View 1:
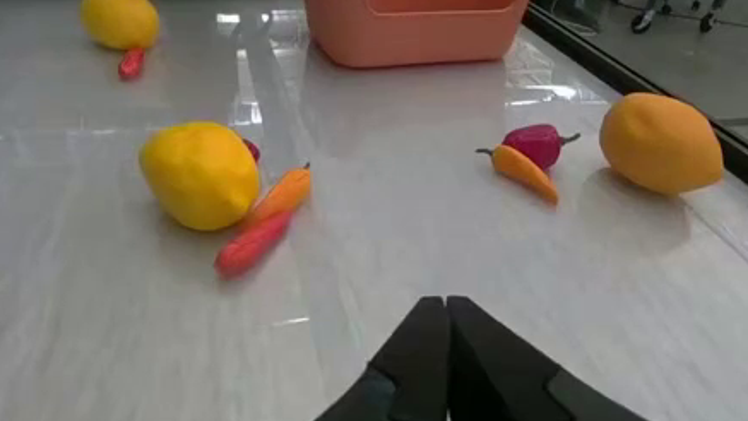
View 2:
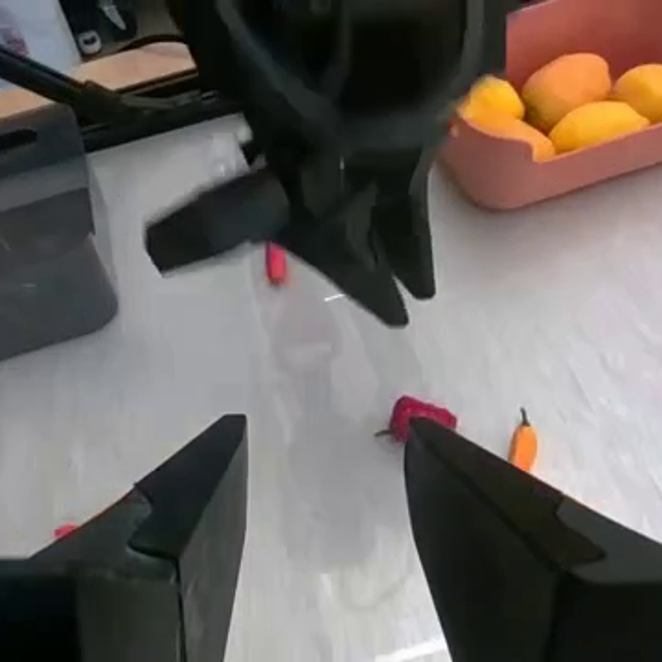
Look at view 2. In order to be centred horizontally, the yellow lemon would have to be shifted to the left.
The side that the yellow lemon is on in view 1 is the left.
